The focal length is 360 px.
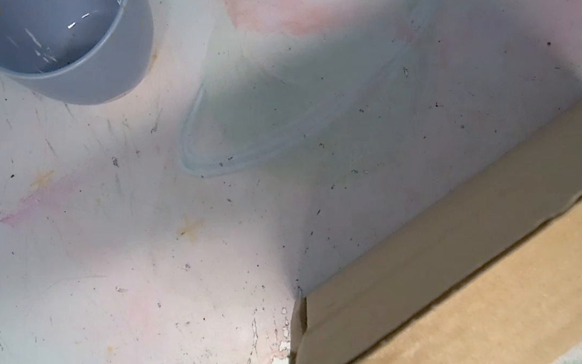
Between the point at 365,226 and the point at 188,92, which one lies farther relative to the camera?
the point at 188,92

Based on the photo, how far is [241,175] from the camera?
30.8cm

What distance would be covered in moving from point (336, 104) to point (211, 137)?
4.26 inches

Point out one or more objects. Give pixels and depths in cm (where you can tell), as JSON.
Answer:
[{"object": "clear plastic lid", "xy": [303, 83]}, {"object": "lilac cup", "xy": [51, 5], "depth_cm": 33.6}]

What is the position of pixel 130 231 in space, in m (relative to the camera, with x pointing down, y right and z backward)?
(0.040, -0.133, -0.305)

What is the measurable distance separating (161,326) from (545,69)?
372mm

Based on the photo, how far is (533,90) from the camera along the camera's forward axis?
30.5 centimetres

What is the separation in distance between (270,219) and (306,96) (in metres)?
0.10

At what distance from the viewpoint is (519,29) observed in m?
0.32

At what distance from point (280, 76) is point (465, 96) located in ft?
0.51

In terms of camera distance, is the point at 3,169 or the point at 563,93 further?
the point at 3,169

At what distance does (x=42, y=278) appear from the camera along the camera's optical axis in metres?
0.30

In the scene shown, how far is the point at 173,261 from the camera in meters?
0.30

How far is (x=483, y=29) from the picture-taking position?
12.61 inches

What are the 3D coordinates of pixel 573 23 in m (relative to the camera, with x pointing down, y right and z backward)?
(-0.120, 0.234, -0.316)

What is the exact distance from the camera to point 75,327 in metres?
0.29

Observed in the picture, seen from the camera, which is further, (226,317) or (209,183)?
(209,183)

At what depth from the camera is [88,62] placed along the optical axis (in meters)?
0.26
